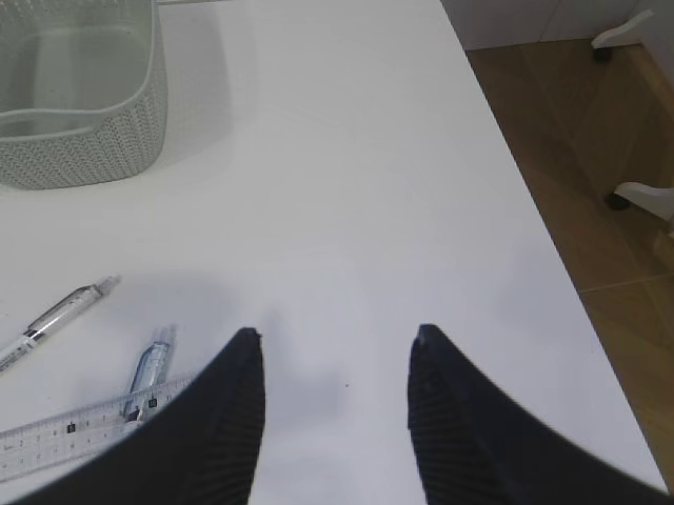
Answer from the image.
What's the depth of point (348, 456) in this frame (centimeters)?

Somewhere near 32.7 cm.

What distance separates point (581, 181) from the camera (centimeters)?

Close to 133.8 cm.

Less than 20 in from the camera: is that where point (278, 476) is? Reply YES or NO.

YES

